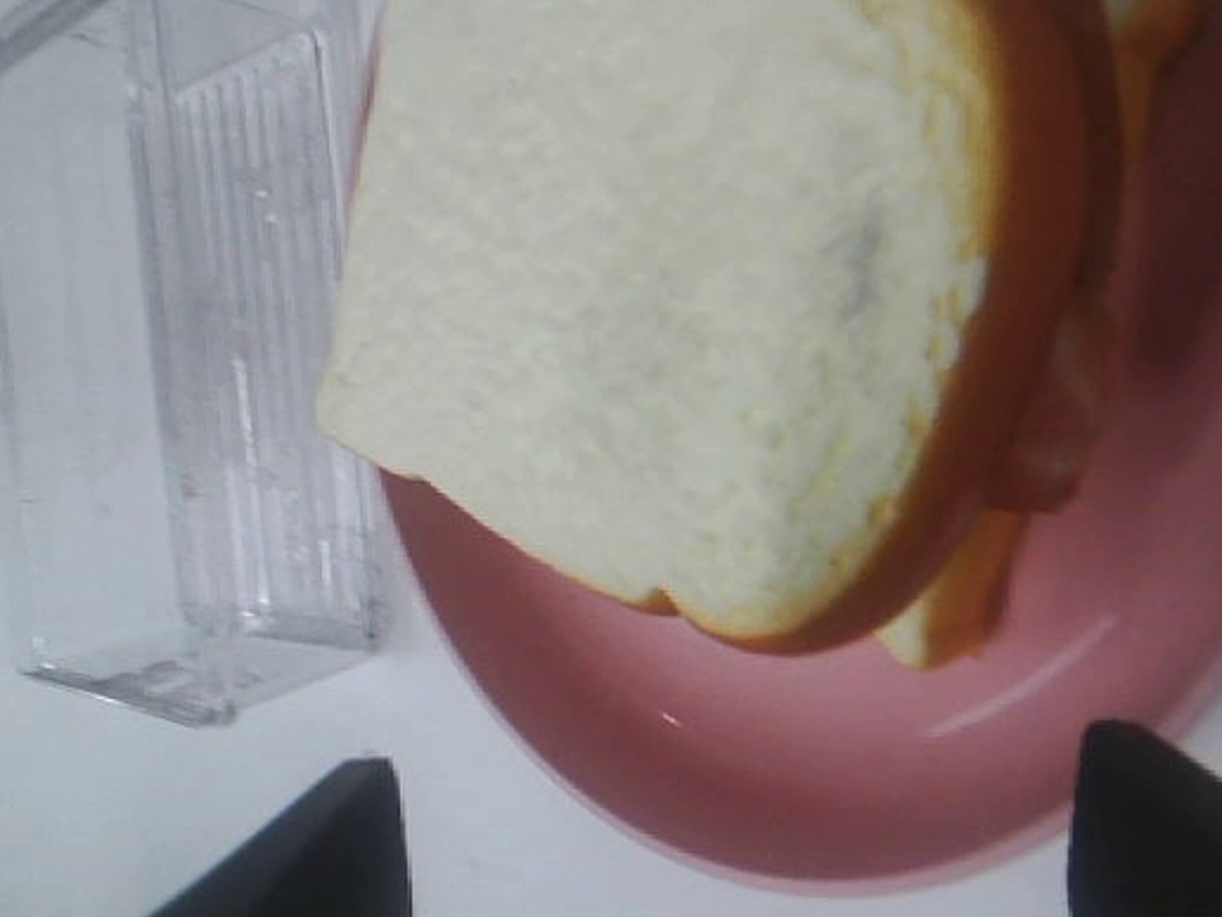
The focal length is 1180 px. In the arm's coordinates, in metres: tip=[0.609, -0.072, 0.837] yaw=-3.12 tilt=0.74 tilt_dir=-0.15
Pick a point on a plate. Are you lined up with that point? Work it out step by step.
Plate: pixel (844, 768)
Where the gripper would land, going straight down: (1095, 611)
Offset right in the image ≈ -0.040 m
Offset up in the image ≈ -0.037 m
Image right, in the arm's axes = (cos(yaw), sin(yaw)) = (cos(-3.12), sin(-3.12)) = (-1.000, -0.022)
Image up, in the arm's axes = (-sin(yaw), cos(yaw)) = (0.022, -1.000)
Move = offset right · image right + offset up · image up = -0.040 · (-1.000, -0.022) + (-0.037) · (0.022, -1.000) = (0.039, 0.038) m
Target = tip + move = (0.609, -0.072) + (0.039, 0.038) = (0.648, -0.034) m
Length of the move = √(0.039² + 0.038²) = 0.054 m
Lined up (within 0.02 m)? 0.054 ≥ 0.02, so no
